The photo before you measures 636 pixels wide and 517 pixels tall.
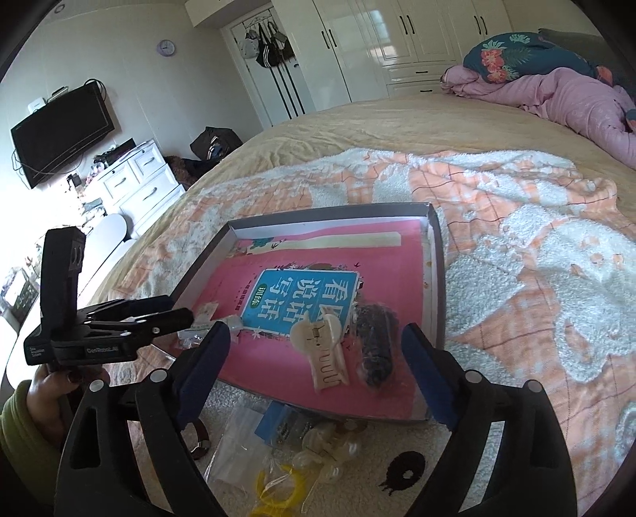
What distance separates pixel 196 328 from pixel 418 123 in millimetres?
806

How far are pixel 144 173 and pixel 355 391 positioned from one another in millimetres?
1688

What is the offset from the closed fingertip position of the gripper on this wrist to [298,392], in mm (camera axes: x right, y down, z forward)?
(-15, 70, 49)

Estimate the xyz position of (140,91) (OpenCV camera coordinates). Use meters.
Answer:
(-1.472, -1.434, 1.257)

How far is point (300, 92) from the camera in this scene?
2624mm

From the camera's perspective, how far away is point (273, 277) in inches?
11.28

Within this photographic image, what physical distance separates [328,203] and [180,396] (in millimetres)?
361

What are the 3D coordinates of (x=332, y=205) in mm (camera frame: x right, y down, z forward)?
(26, -91, 382)

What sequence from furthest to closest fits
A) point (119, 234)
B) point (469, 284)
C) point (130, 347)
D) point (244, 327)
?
1. point (119, 234)
2. point (244, 327)
3. point (469, 284)
4. point (130, 347)

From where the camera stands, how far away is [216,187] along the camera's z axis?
67.8cm

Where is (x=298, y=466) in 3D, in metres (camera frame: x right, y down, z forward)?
(-0.012, 0.136, 0.120)

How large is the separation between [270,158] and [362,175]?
45.7 cm

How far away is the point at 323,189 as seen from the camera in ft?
1.399

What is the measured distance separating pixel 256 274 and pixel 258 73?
11.146ft

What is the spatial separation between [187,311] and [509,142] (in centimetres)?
70.9

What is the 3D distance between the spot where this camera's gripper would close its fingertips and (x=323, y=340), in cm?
4.9

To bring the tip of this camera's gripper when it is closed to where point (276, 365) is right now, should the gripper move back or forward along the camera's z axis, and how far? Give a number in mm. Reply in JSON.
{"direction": "forward", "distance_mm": 75}

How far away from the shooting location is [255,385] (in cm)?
19.4

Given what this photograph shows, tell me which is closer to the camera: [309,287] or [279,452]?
[279,452]

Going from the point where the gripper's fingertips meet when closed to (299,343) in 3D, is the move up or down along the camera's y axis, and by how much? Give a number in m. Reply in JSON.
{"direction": "down", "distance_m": 0.024}

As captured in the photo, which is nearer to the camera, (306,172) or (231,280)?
(231,280)

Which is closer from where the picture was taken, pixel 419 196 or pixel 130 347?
pixel 130 347

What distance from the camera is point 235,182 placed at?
2.160 feet

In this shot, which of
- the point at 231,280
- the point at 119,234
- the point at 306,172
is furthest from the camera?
the point at 119,234

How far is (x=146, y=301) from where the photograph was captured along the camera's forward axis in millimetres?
223

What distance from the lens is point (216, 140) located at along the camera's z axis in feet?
6.336

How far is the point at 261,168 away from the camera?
2.295 feet
